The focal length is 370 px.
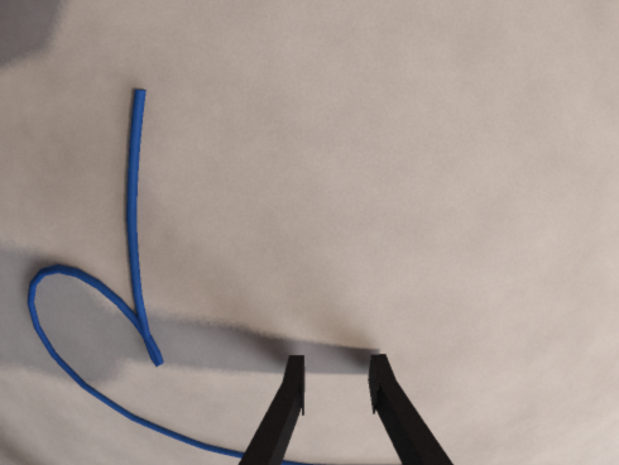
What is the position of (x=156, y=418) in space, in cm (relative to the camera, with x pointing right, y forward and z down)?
(-9.0, 18.2, 10.8)

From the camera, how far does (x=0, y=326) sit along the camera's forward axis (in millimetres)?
163

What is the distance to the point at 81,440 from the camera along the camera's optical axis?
205 millimetres

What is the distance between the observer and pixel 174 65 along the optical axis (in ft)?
0.354

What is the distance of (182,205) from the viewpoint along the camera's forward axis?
128mm

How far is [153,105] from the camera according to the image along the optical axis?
4.47 inches

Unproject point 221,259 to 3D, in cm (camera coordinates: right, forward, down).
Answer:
(-3.3, 13.7, 1.0)

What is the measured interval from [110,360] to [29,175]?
10.1 centimetres

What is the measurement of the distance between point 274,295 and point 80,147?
0.097m

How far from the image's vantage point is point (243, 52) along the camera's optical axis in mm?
106

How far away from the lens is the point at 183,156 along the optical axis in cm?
12.1

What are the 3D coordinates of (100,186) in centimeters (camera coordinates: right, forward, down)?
(-8.1, 12.6, -1.8)

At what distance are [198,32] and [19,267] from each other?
0.143 metres

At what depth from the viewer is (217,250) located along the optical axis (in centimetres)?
13.5

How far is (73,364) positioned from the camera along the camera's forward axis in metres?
0.168
